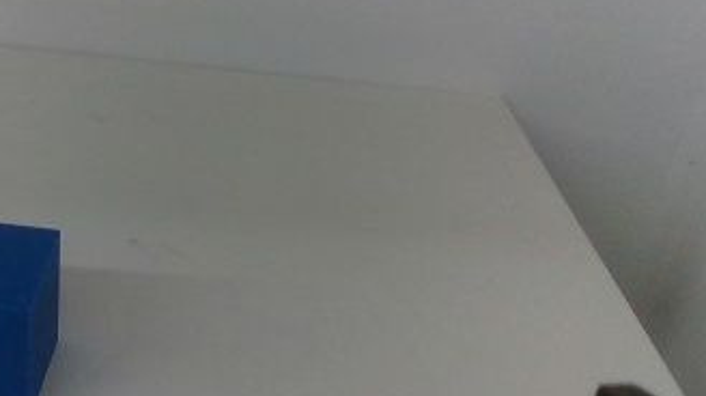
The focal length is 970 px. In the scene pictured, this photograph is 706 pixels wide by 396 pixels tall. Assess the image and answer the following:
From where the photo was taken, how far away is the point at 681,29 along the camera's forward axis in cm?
69.3

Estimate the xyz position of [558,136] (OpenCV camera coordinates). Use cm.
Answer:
(14.6, -4.4, 72.2)

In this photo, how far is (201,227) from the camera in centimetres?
47.1

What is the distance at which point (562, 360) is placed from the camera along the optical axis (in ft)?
1.422

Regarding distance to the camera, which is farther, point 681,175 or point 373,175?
point 681,175

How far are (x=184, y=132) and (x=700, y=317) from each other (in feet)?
1.215

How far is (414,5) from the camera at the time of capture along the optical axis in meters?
0.653

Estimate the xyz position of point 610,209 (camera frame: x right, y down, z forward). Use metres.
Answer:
(0.191, 0.009, 0.760)

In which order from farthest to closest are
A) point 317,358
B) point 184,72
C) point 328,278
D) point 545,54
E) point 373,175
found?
point 545,54
point 184,72
point 373,175
point 328,278
point 317,358

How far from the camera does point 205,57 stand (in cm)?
64.9

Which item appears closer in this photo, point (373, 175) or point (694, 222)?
point (373, 175)

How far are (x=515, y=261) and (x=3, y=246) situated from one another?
0.263 metres

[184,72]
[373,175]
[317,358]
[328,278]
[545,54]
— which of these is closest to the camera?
[317,358]

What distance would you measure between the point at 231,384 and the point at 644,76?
0.443 m

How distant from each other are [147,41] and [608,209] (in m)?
0.366

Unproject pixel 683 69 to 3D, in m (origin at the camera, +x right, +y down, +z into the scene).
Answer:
(0.227, -0.089, 0.709)

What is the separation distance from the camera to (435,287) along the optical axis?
46.6 cm

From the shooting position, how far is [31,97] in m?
0.562

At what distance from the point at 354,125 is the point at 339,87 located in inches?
2.27

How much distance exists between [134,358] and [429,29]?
36.4 cm

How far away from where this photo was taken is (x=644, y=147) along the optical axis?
73.6 cm

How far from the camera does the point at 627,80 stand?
2.318 ft

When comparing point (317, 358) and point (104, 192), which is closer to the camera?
point (317, 358)
